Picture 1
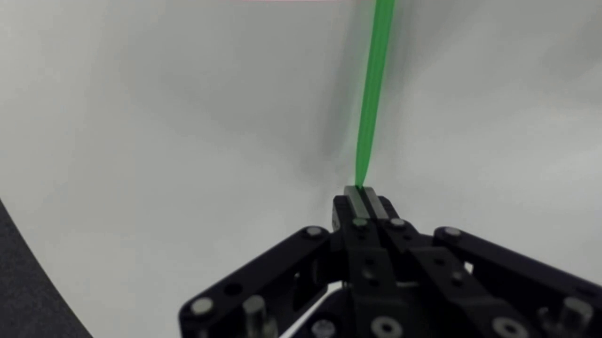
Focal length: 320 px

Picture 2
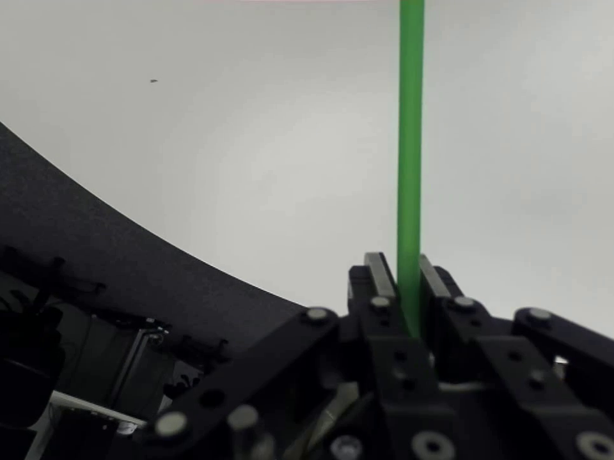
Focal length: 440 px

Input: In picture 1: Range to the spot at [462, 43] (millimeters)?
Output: 148 millimetres
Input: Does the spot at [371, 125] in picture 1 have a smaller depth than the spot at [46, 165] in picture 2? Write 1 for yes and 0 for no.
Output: 1
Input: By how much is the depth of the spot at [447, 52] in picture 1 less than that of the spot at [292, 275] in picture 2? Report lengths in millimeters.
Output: 467 millimetres
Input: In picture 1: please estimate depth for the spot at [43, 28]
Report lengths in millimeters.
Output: 164 millimetres
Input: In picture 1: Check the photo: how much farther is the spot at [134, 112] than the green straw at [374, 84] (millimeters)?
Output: 25 millimetres
